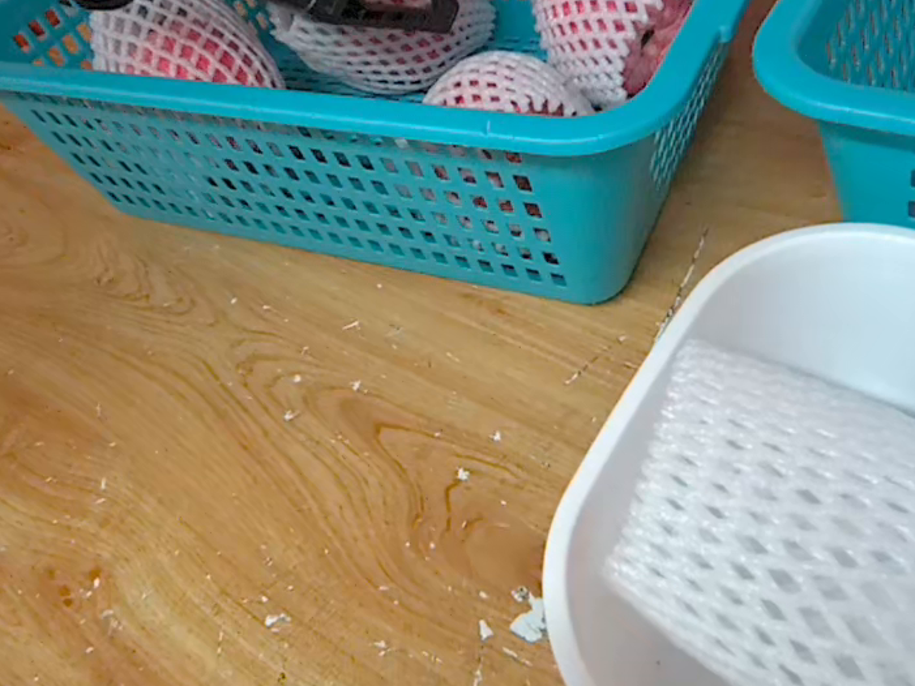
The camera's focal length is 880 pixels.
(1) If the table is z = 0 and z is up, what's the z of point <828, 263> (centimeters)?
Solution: 5.9
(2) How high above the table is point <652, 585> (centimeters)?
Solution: 5.4
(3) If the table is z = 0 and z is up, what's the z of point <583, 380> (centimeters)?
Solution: 0.0
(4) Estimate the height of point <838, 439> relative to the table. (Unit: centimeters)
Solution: 6.9
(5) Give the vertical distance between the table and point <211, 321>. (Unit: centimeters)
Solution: 0.0
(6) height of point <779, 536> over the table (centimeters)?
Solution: 6.6
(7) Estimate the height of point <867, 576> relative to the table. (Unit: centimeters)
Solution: 6.2
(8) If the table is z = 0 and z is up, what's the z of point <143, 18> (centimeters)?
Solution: 8.8
